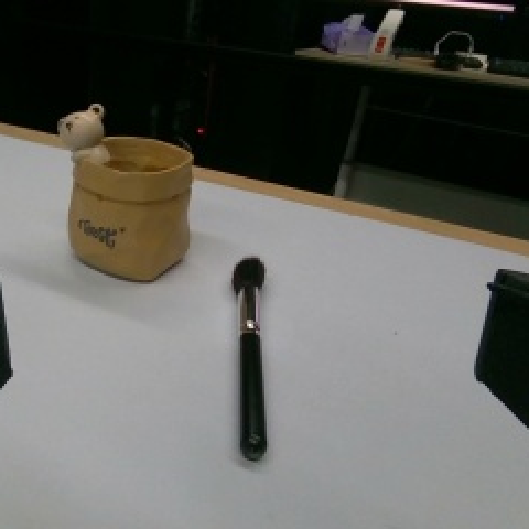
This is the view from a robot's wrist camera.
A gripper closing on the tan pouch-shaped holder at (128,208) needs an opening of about 7.5 centimetres.
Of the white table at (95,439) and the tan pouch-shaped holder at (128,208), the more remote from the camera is the tan pouch-shaped holder.
